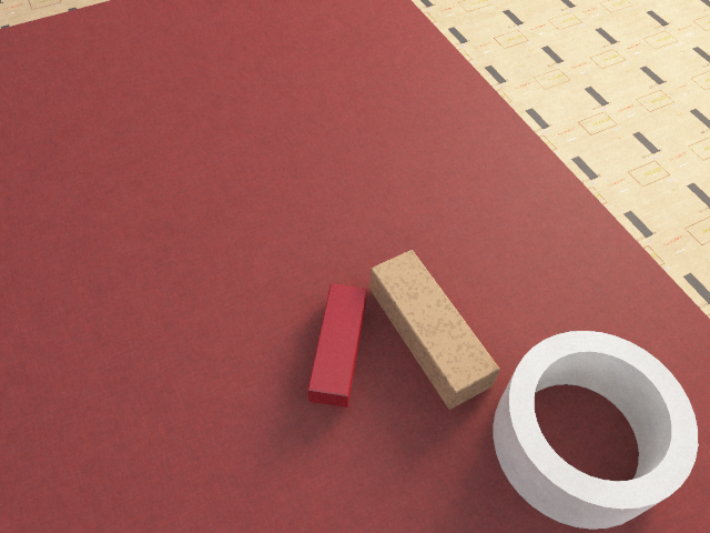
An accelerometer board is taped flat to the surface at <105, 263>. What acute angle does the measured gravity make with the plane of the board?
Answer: 90 degrees
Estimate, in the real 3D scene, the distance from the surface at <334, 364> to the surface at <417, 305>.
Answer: 6.7 cm
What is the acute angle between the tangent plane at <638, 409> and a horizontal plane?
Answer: 90 degrees
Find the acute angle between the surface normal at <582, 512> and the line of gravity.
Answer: 90 degrees
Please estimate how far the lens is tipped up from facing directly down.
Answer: 34 degrees
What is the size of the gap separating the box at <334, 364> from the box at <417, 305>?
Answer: 0.8 cm
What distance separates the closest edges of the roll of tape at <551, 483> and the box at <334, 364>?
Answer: 9.3 cm
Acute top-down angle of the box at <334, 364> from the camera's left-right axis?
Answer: 81 degrees
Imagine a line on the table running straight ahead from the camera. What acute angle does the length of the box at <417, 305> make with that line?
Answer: 30 degrees
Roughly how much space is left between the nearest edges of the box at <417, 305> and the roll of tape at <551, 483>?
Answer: 0.9 cm
